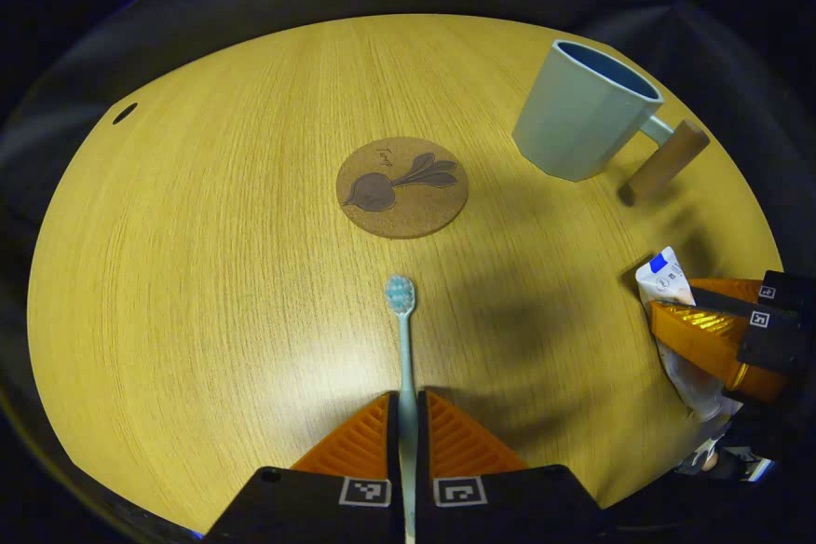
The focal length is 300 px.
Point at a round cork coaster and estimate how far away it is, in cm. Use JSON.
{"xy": [399, 180], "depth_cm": 16.6}
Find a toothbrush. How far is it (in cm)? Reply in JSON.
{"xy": [399, 287], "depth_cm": 14.4}
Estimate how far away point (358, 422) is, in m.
0.110
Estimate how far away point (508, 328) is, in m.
0.145
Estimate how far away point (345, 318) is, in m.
0.146
